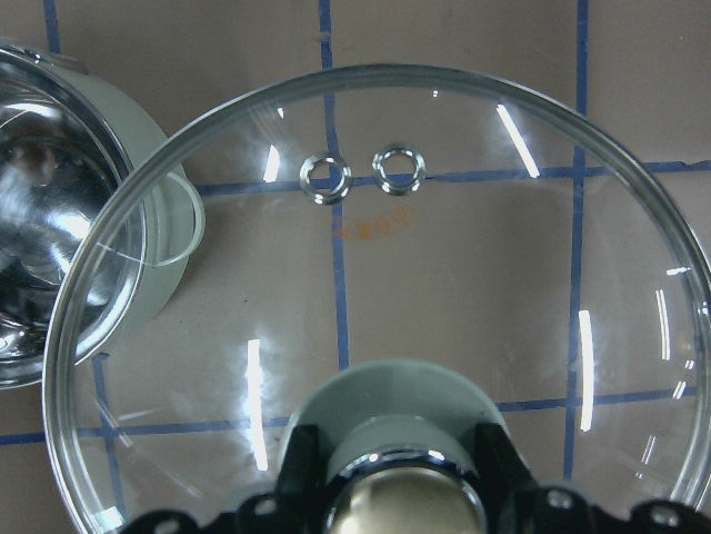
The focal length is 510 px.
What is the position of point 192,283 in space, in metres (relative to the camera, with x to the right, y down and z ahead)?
(-0.163, 0.019, 0.493)

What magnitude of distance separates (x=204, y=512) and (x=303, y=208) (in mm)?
268

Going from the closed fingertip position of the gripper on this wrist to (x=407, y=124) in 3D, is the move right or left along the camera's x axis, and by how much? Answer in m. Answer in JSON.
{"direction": "right", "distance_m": 0.029}

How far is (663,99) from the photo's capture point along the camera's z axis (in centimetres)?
48.4

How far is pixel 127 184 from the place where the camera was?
0.549 feet

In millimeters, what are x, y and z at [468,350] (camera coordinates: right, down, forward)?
(107, 88, 517)

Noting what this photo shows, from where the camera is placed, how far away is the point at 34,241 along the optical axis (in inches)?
17.36

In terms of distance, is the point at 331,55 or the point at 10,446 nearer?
the point at 331,55

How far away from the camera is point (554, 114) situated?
0.173 meters

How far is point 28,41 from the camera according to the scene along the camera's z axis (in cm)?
45.2

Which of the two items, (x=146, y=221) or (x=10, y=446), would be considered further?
(x=10, y=446)

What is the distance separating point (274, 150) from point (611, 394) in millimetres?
387

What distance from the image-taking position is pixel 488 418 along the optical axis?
145 mm

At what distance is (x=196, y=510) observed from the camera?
0.388 meters

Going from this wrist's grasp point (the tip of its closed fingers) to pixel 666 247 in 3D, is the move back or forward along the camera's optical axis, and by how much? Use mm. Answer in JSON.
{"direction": "forward", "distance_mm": 25}

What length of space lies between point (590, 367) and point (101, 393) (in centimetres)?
48.2

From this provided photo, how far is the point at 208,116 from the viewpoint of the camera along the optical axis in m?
0.169

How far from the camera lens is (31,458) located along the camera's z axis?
0.516 m

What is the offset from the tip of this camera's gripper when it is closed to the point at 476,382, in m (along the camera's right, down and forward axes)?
(0.105, 0.061, 0.364)

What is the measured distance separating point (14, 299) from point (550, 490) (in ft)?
1.539

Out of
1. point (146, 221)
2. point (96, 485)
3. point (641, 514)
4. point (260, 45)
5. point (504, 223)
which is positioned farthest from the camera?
point (504, 223)

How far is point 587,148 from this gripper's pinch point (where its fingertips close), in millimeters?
122

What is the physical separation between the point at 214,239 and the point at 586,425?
41.2cm

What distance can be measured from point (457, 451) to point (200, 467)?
14.27 inches

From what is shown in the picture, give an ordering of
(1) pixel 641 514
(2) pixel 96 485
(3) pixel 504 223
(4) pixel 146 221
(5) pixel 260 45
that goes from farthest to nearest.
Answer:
(3) pixel 504 223
(5) pixel 260 45
(4) pixel 146 221
(2) pixel 96 485
(1) pixel 641 514

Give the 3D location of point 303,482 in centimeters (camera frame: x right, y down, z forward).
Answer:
(-1.4, 5.2, 12.2)
